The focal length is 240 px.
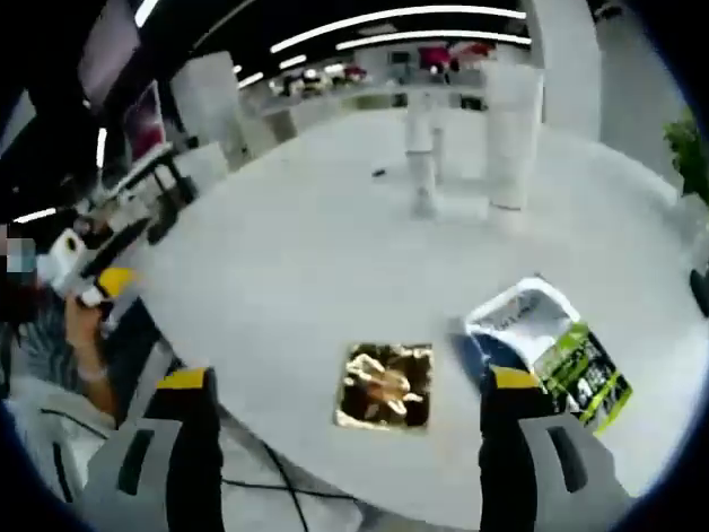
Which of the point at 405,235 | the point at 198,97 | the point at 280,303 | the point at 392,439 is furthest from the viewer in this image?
the point at 198,97

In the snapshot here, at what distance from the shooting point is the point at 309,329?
0.646 feet

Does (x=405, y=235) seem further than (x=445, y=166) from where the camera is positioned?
No

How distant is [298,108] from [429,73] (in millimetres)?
2588

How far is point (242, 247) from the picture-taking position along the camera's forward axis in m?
0.31

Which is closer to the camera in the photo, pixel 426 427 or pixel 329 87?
pixel 426 427

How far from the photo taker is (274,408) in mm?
150

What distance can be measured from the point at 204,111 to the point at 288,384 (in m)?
4.71

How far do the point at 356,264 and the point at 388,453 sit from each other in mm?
174

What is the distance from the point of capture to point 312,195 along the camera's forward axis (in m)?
0.37

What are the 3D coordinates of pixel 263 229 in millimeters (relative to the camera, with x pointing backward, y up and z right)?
(-328, 52, -131)

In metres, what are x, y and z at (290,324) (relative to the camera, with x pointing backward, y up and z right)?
(-0.203, -0.052, -0.056)

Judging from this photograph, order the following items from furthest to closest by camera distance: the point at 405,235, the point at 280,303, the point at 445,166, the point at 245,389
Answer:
the point at 445,166, the point at 405,235, the point at 280,303, the point at 245,389

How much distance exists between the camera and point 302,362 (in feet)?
0.58

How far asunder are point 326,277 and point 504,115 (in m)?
0.23

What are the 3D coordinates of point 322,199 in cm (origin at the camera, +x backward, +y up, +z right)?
(-35.7, 10.2, -4.9)

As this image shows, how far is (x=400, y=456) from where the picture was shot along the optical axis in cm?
11.4

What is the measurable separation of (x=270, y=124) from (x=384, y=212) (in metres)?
3.71

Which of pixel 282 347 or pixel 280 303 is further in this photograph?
pixel 280 303

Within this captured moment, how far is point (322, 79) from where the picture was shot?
390.6 centimetres

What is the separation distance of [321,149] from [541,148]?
581 mm

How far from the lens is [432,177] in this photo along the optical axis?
0.812 feet

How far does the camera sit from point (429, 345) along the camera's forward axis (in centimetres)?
16.6
